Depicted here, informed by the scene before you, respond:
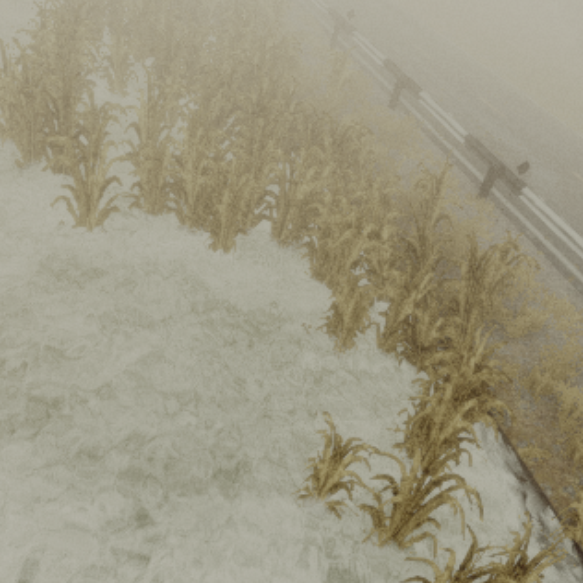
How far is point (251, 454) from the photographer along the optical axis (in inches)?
257

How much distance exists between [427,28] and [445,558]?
26331 millimetres

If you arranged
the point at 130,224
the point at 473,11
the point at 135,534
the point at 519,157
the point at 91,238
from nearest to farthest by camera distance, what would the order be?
1. the point at 135,534
2. the point at 91,238
3. the point at 130,224
4. the point at 519,157
5. the point at 473,11

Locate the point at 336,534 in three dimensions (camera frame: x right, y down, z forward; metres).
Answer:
(0.48, 2.50, 5.97)

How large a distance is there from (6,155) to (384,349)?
22.6 ft

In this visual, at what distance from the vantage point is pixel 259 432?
6.81m

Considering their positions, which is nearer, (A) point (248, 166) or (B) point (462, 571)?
(B) point (462, 571)

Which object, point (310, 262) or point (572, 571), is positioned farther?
point (310, 262)

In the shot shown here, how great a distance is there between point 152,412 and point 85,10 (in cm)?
1065

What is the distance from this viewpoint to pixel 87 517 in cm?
559

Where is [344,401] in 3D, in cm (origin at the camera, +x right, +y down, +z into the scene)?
(70, 142, 751)

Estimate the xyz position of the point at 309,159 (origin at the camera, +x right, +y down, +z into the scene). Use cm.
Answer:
(30, -194, 885)

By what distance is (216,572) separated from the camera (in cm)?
540

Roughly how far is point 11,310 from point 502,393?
625cm

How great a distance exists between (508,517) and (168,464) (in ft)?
12.6

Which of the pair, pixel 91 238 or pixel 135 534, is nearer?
pixel 135 534

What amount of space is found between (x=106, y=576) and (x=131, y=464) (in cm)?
117

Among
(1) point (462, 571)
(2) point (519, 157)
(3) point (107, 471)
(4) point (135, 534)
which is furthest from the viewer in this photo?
(2) point (519, 157)

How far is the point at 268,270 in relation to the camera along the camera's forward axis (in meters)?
9.40

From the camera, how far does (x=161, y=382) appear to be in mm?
7079

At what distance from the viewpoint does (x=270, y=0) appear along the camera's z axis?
16.5 metres

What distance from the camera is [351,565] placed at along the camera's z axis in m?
5.72
